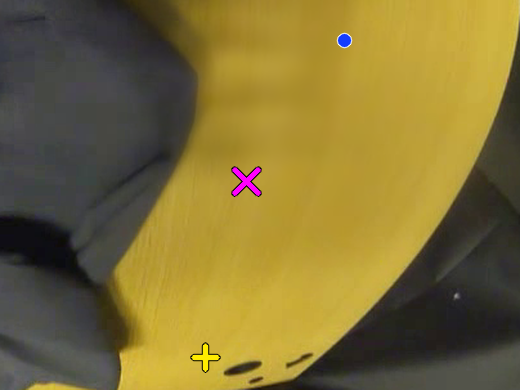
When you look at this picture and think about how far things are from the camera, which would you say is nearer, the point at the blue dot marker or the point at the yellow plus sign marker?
The point at the blue dot marker.
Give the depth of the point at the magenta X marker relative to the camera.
Maybe 26.7 centimetres.
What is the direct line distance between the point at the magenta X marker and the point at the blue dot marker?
roughly 11.4 centimetres
